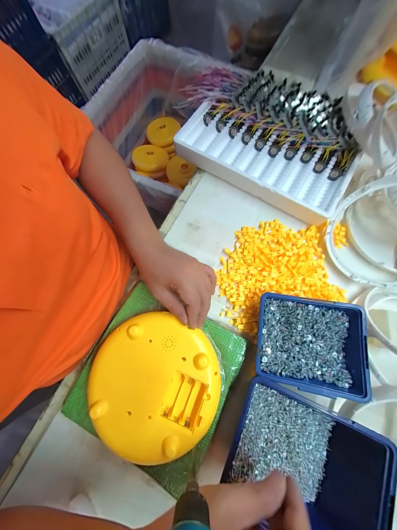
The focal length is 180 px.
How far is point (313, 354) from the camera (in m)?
0.238
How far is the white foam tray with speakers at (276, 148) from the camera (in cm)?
37.8
